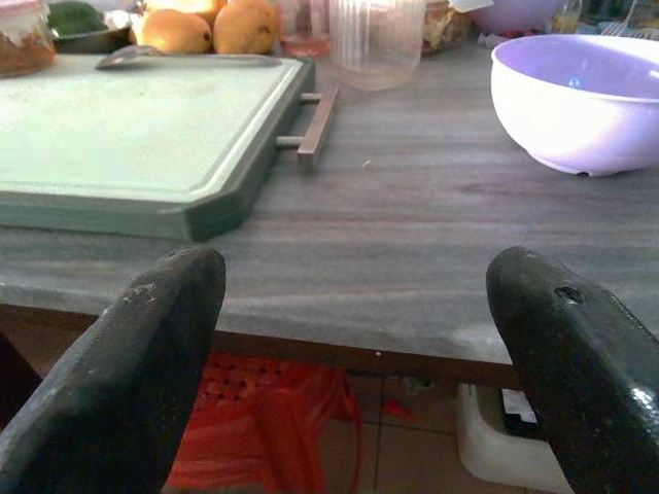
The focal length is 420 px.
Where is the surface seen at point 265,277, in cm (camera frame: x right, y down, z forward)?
(-3.3, 1.4, 20.2)

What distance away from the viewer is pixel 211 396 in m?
0.437

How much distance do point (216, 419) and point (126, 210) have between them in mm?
284

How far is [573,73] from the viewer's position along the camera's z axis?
0.996 ft

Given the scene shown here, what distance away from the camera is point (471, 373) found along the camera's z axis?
0.603 ft

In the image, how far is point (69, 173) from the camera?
24.2cm

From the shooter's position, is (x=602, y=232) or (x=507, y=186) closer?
(x=602, y=232)

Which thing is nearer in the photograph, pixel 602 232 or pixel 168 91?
pixel 602 232

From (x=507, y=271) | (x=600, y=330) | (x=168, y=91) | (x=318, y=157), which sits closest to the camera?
(x=600, y=330)

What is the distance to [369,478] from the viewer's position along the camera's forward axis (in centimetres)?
80.6

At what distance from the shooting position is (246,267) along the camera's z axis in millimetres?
208

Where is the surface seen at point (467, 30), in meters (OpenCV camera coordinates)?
(0.162, -0.261, 0.502)

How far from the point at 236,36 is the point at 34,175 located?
0.960ft

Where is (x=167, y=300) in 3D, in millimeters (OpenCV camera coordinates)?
(-28, 9, 71)

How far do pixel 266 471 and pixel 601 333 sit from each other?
497 mm

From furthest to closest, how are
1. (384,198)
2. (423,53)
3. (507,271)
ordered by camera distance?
(423,53) → (384,198) → (507,271)

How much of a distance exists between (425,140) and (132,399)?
290 mm

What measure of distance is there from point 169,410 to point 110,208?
0.176m

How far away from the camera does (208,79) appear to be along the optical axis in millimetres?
380

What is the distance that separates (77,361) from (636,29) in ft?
2.214

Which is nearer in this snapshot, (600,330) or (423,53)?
(600,330)

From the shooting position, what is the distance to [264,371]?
0.467m

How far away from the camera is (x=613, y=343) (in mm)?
62
